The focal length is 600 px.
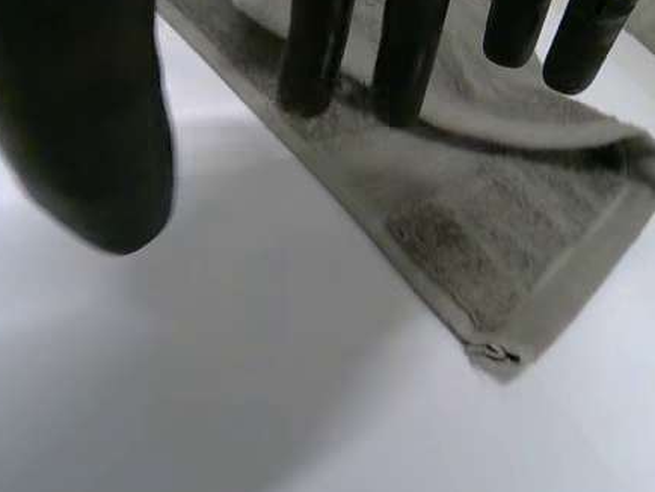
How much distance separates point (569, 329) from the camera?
11.32 inches

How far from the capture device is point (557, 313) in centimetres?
29.2

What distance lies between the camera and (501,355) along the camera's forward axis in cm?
26.4

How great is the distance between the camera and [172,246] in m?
0.23

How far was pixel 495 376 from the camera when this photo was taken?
10.04 inches

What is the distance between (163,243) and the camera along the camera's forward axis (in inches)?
9.19
